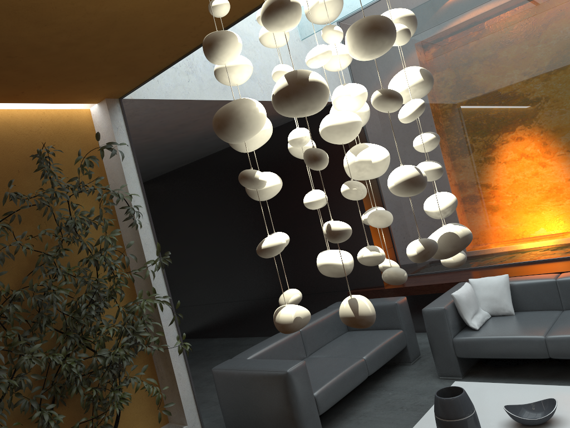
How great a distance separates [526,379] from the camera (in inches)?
159

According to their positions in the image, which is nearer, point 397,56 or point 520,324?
point 520,324

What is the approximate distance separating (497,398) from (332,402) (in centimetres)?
124

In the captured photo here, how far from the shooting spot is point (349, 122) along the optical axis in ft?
4.51

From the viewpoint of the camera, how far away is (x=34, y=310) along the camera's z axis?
11.1 ft

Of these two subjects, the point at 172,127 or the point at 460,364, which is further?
the point at 172,127

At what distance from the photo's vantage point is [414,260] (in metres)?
1.26

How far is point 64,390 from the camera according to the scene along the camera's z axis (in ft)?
11.1

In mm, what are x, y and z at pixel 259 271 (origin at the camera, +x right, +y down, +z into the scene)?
(-389, 885, 7584)

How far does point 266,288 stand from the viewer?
7.55 metres

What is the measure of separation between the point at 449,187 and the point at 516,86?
4.38 ft

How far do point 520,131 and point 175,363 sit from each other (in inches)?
167

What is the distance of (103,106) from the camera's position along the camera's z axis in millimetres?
3839

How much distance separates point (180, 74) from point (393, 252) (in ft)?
11.9

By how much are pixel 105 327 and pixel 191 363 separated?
13.4 feet

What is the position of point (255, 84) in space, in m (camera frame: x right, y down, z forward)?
(-0.31, -1.34, 5.12)

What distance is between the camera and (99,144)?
3.96m

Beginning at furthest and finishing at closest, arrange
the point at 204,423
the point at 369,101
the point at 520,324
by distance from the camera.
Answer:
1. the point at 369,101
2. the point at 204,423
3. the point at 520,324

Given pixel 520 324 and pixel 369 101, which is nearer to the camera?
pixel 520 324

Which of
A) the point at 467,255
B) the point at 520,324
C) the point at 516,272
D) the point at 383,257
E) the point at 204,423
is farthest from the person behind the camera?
the point at 467,255

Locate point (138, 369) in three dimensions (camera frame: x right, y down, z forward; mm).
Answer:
(-1144, 1214, 3866)

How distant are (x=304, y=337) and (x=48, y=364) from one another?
2.36 meters

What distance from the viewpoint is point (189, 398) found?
3863 millimetres
